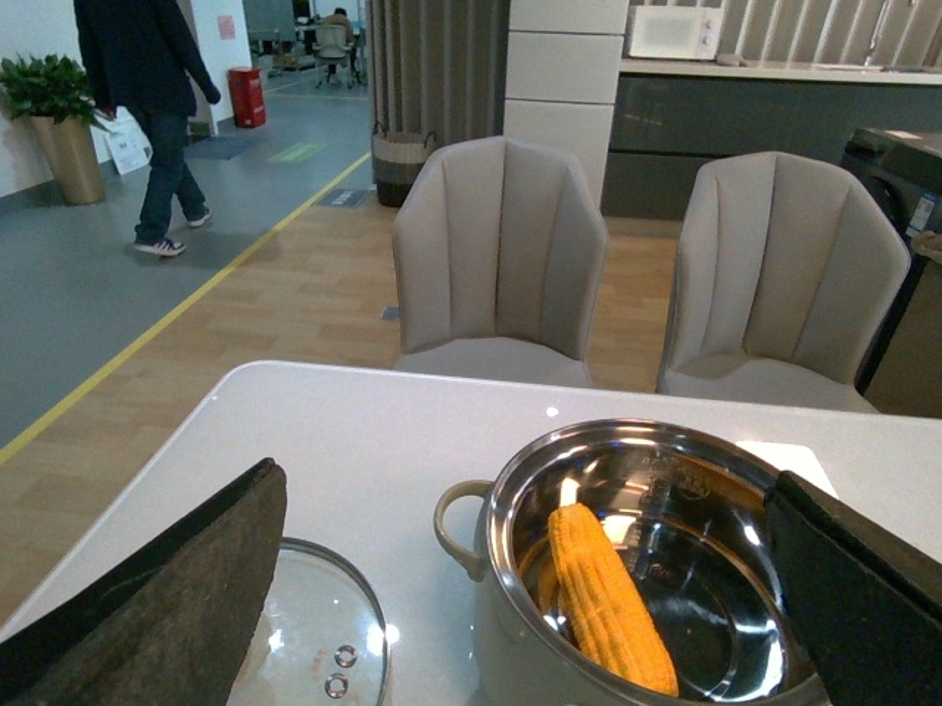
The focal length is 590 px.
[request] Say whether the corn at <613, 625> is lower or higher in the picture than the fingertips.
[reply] In the picture, the corn at <613, 625> appears lower than the fingertips.
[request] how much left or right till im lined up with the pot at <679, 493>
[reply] Just about 158mm to the right.
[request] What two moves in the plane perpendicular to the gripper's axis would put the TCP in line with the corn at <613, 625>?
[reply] Shift 81mm to the right and 255mm down.
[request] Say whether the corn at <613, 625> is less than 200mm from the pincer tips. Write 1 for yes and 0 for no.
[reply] 0
